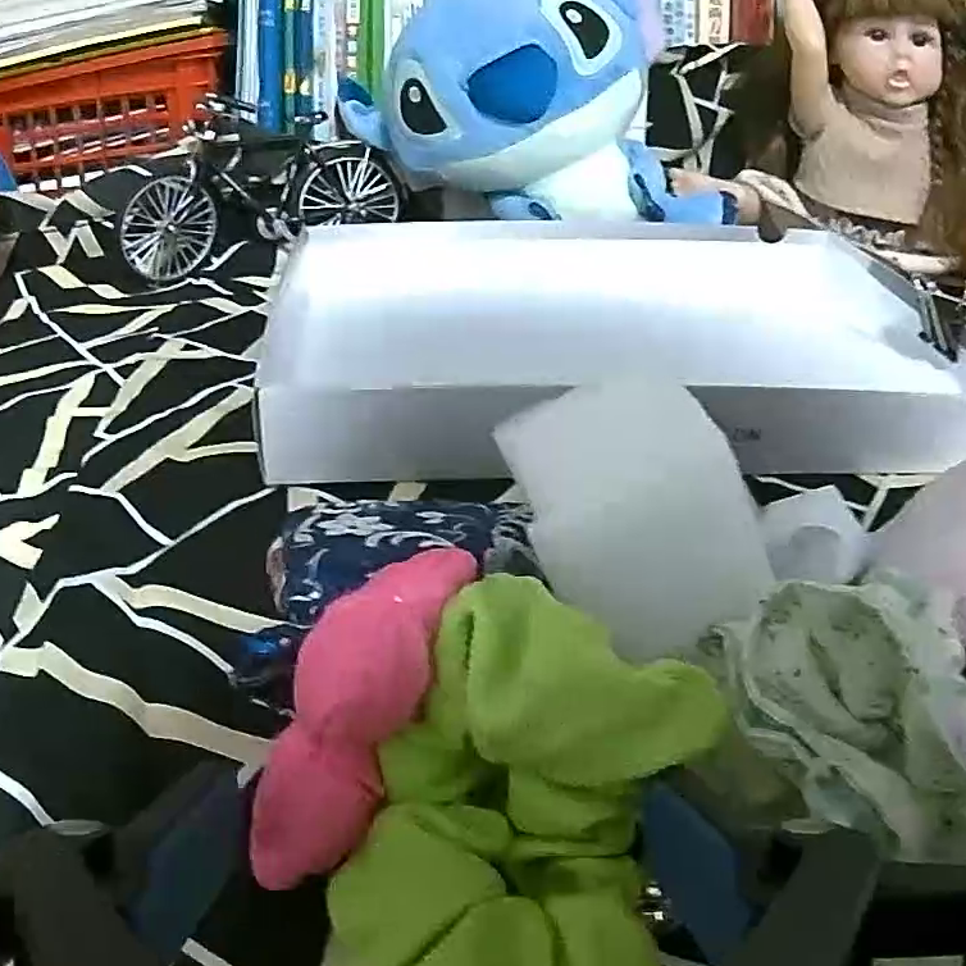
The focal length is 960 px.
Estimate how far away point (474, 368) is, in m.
0.40
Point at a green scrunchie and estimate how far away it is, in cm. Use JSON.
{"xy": [519, 807], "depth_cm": 15.8}
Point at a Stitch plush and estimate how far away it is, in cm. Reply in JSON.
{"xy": [532, 90], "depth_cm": 45.0}
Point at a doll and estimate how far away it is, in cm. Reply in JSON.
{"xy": [878, 103], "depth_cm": 50.2}
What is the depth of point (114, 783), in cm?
20.4
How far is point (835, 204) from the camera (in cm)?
54.6
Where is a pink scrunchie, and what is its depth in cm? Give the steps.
Pixel: (340, 718)
Edge pixels: (291, 689), (398, 733)
Size in pixels = sqrt((398 - 291)**2 + (733 - 689)**2) = 116 px
Real size ~ 2.0 cm
Depth = focal length * real size / size in pixels = 960 * 2.0 / 116 = 16.6 cm
